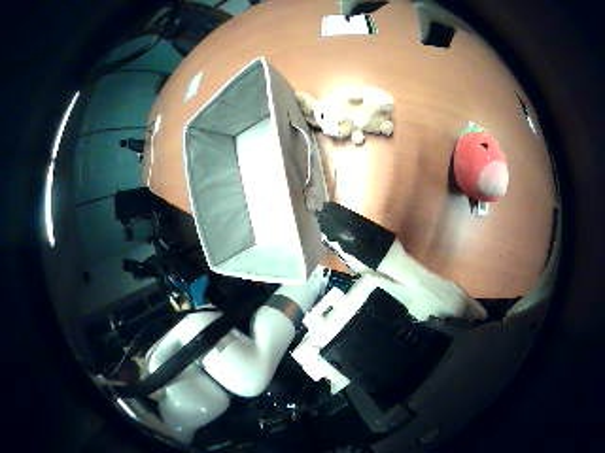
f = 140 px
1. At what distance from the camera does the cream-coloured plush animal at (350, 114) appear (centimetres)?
about 18.4 centimeters
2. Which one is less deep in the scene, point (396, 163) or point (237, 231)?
point (396, 163)
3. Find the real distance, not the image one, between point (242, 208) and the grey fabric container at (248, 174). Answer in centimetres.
about 9.5 centimeters
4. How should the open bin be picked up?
Grip it gently by its handle or the rim of one side, and keep it upright so that anything put inside doesn't fall out.
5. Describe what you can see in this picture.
A fisheye view shows a wooden table with an open fabric bin, a cream stuffed animal and a red plush toy on it, with white and black robot parts in the foreground.
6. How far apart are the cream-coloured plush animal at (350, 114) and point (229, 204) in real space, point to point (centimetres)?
about 32.8 centimeters
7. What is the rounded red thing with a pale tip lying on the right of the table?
It looks like a soft plush toy.
